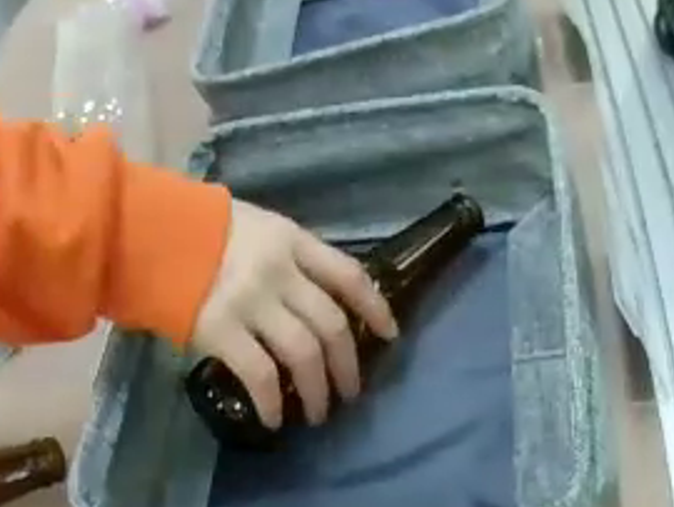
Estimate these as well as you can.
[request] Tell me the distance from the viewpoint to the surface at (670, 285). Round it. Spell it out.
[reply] Sixty-six centimetres.
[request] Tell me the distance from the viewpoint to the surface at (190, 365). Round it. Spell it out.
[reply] Forty-nine centimetres.
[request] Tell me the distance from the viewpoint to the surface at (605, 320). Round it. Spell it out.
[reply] Forty-six centimetres.
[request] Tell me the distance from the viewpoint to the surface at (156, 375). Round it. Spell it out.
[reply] Forty-six centimetres.
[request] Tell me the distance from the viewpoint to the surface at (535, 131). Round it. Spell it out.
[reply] Fifty-two centimetres.
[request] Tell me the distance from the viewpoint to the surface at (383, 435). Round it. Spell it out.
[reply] Forty-five centimetres.
